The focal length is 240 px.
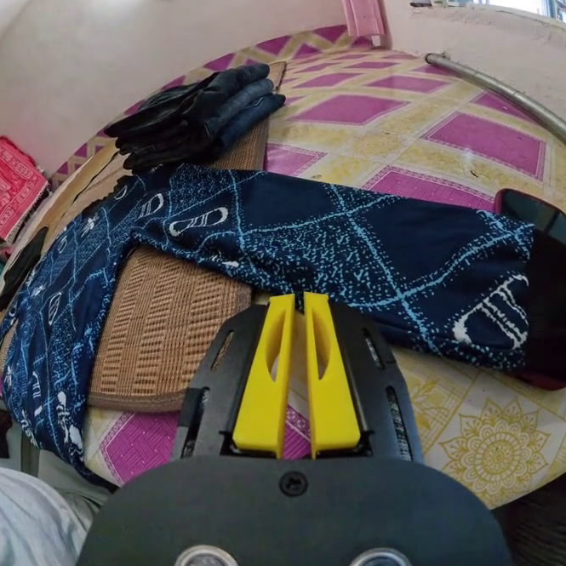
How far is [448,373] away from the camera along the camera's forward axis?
0.520 ft

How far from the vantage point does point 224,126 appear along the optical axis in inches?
17.50

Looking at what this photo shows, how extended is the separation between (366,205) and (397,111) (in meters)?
0.37

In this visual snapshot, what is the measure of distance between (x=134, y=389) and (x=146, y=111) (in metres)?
0.57

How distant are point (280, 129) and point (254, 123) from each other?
0.07 meters

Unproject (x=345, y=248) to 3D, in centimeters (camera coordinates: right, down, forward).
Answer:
(6.8, -3.9, 25.5)

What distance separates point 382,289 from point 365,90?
0.69m

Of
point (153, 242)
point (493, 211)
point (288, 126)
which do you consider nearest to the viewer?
point (493, 211)

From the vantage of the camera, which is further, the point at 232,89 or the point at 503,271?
the point at 232,89

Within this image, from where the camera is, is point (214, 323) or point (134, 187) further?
point (134, 187)

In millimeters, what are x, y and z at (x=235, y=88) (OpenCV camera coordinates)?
(-114, -433, 437)

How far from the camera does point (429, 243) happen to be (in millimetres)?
220

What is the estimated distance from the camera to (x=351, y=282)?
22.8 centimetres

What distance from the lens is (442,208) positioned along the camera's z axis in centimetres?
23.2

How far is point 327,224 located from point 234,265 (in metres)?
0.12

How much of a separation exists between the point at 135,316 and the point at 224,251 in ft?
0.52

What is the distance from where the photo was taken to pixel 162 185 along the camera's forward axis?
47.2cm

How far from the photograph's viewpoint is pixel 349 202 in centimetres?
29.4

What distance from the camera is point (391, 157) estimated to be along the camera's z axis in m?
0.34

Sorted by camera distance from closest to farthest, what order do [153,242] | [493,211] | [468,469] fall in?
1. [468,469]
2. [493,211]
3. [153,242]

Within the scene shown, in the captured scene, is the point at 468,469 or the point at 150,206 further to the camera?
the point at 150,206

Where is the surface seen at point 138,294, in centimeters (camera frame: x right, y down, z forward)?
(-21.6, 1.4, 32.5)

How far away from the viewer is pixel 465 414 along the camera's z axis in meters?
0.14
